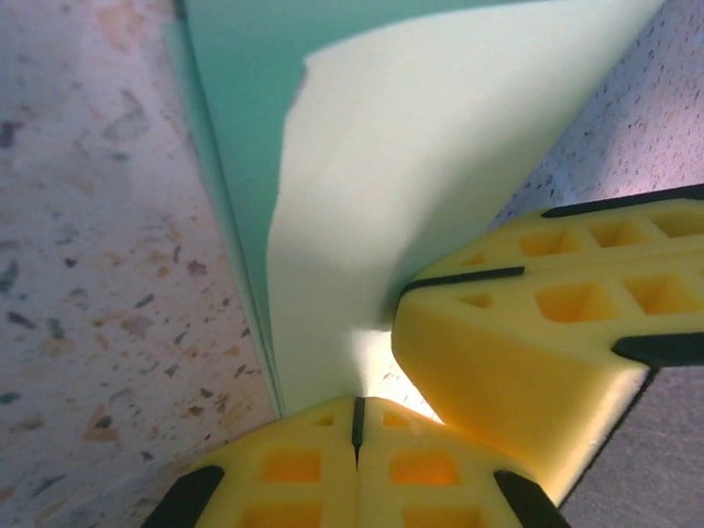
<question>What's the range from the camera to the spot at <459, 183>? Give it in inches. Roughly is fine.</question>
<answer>3</answer>
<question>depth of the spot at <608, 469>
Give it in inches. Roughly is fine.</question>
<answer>2</answer>
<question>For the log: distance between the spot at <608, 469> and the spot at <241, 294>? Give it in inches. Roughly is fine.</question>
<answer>2</answer>
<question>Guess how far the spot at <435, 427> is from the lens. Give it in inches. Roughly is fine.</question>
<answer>3</answer>
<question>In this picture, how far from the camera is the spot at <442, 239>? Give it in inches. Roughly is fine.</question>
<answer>3</answer>
